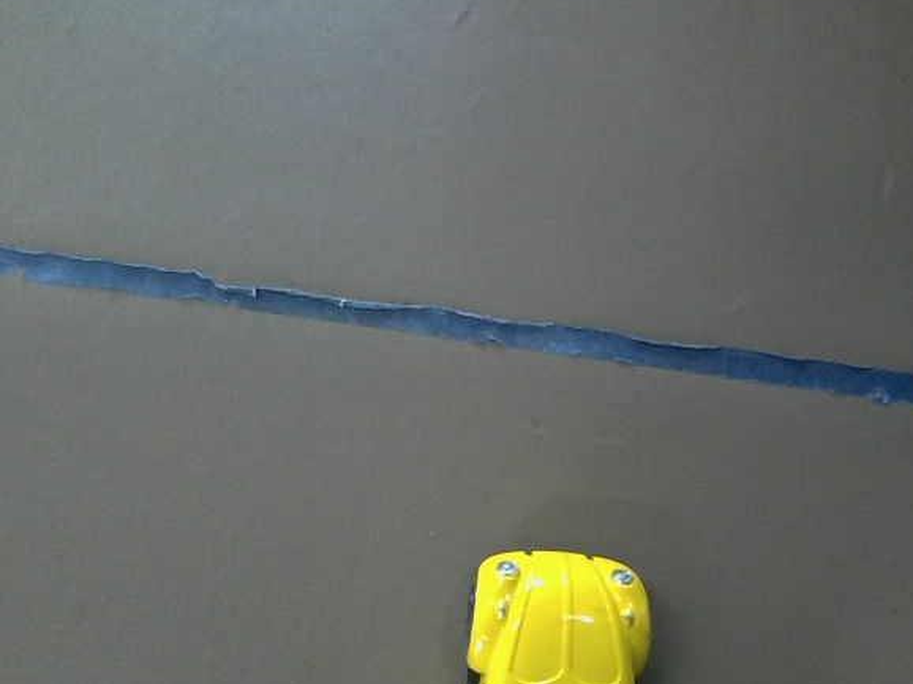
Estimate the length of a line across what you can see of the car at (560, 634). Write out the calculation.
Physical size ≈ 4.8 cm
Edges: (469, 634), (649, 634)
Size in the image = 649 − 469 = 180 px
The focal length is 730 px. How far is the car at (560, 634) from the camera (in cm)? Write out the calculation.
Distance from the camera = focal length × physical size ÷ size in the image = 730 × 4.8 ÷ 180 = 19.5 cm
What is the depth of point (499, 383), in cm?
22.5
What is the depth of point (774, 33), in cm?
25.9
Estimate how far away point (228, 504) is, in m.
0.211
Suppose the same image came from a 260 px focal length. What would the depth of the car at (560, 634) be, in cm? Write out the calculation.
Distance from the camera = focal length × physical size ÷ size in the image = 260 × 4.8 ÷ 180 = 6.9 cm
